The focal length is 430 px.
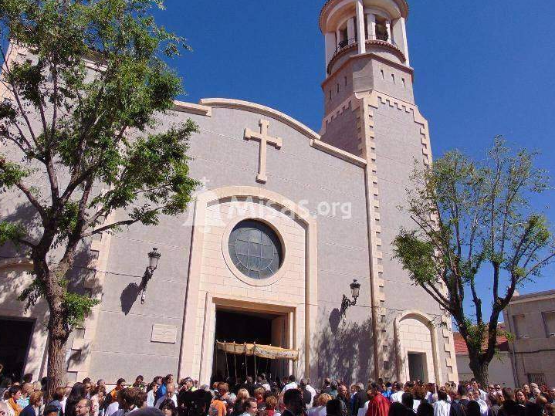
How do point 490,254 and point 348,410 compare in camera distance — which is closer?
point 348,410

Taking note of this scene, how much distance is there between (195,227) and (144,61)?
5.83 meters

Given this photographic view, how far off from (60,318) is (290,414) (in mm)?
6575

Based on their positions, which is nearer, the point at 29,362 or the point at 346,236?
the point at 29,362

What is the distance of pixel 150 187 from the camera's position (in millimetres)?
11667

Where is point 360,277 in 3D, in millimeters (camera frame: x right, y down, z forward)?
(3319, 2769, 17142)

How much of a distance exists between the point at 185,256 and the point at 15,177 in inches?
241

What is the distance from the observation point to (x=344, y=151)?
19.0m

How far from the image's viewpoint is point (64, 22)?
32.9 feet

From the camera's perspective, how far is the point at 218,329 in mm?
18520

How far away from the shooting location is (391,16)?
25.5m

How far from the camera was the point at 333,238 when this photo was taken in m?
17.2

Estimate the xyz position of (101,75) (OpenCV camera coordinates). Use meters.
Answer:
(-4.43, -3.34, 10.62)

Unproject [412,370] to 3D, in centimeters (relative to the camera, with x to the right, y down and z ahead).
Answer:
(538, 649, 1722)

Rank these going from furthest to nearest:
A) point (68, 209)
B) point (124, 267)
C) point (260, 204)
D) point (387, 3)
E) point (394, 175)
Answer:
1. point (387, 3)
2. point (394, 175)
3. point (260, 204)
4. point (124, 267)
5. point (68, 209)

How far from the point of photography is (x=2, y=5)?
9544 mm

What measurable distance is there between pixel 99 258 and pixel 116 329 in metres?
2.12

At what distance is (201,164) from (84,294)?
6.10 metres

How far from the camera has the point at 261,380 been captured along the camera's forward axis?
40.2 ft

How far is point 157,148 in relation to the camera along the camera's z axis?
36.0 ft

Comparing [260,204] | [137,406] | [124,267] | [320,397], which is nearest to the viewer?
[137,406]

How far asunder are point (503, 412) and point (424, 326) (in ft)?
38.4

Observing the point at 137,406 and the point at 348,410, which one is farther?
the point at 348,410
